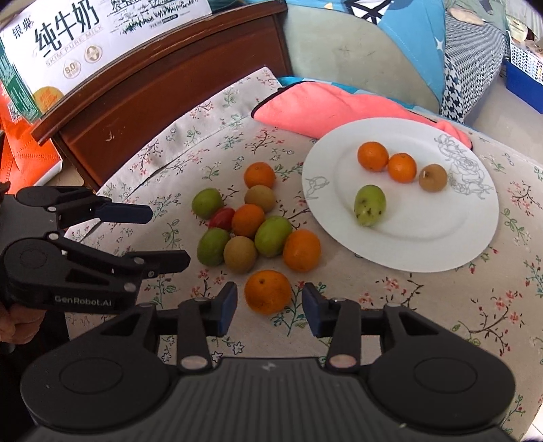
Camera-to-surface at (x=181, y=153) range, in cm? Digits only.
37
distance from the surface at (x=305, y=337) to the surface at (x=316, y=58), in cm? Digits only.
48
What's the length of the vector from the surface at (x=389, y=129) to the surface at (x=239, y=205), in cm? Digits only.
20
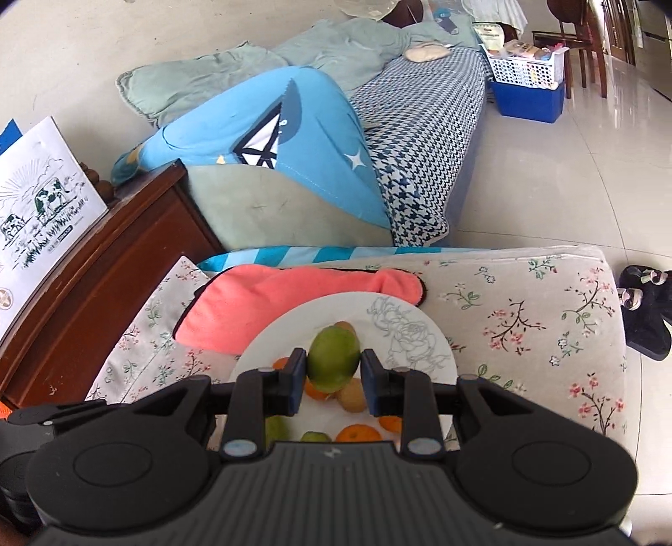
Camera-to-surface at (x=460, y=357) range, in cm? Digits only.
24
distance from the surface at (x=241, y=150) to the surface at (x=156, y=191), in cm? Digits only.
17
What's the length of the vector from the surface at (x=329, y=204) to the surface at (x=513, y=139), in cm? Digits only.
122
